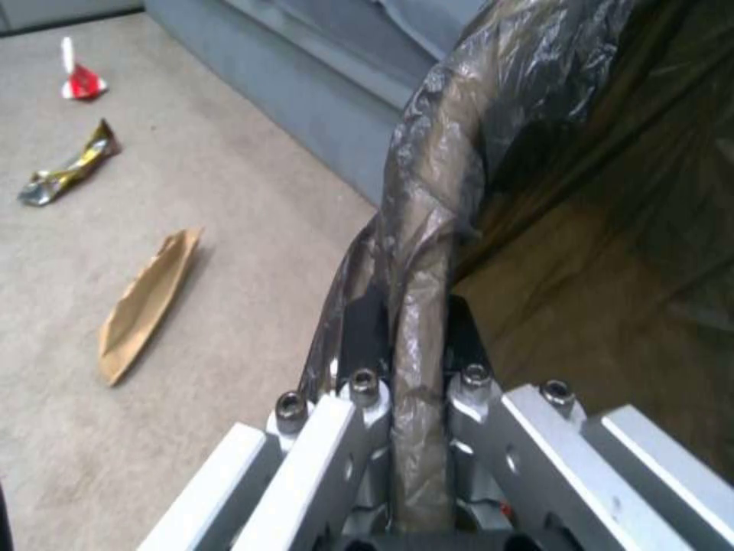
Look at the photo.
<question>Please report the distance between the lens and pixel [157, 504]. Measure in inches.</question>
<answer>16.4in</answer>
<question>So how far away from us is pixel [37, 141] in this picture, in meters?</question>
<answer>0.816m</answer>
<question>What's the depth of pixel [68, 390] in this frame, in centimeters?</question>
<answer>48.3cm</answer>
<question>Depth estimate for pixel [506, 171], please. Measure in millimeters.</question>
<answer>130mm</answer>
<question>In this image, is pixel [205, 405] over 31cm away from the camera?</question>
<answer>yes</answer>
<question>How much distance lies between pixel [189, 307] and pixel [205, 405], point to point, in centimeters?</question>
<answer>14.5cm</answer>
